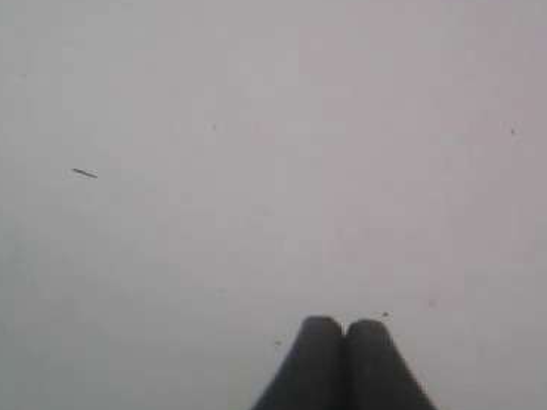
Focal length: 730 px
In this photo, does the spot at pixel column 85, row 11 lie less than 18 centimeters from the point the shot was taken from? No.
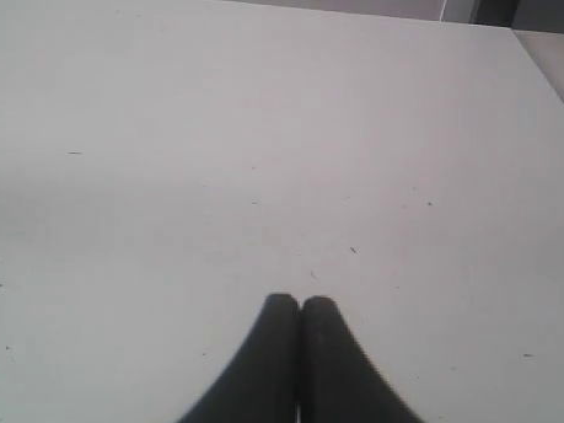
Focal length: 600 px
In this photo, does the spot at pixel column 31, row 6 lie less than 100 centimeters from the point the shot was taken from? Yes.
